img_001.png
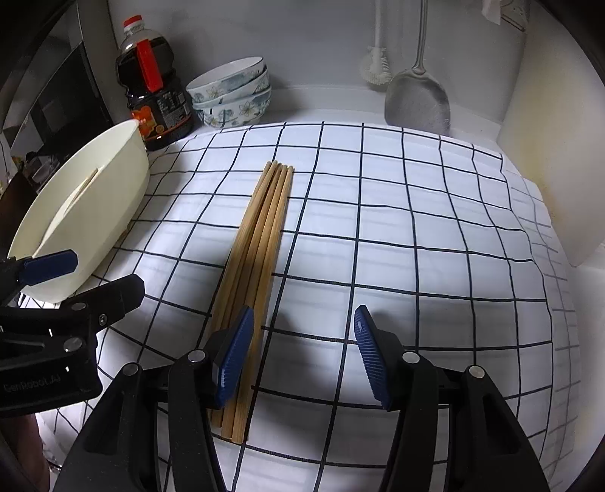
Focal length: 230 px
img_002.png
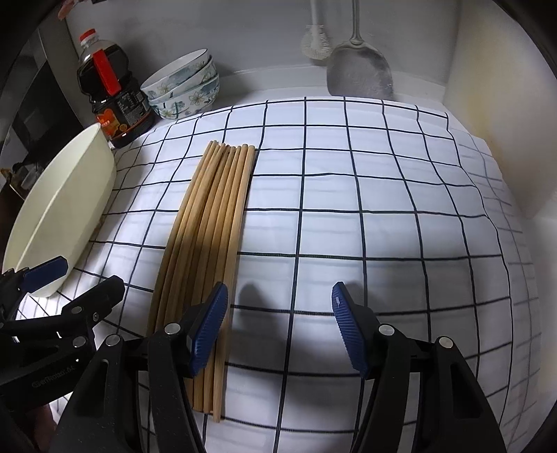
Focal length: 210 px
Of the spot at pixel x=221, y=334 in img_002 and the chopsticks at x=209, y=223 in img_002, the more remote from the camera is the chopsticks at x=209, y=223 in img_002.
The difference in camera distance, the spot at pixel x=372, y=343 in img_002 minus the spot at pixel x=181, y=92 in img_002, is -0.146 m.
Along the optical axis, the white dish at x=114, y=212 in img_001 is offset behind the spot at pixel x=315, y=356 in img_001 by 0.038 m.
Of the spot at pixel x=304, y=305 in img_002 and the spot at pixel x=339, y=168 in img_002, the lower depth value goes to the spot at pixel x=304, y=305 in img_002.
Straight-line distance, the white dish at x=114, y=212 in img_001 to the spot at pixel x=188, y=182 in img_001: 0.094 m.
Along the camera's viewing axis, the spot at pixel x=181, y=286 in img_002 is 0.141 m out.
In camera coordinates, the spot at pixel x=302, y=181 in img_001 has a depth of 0.215 m.
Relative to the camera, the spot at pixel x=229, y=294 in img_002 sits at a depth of 0.137 m.
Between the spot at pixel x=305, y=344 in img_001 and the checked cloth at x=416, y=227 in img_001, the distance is 0.128 m.
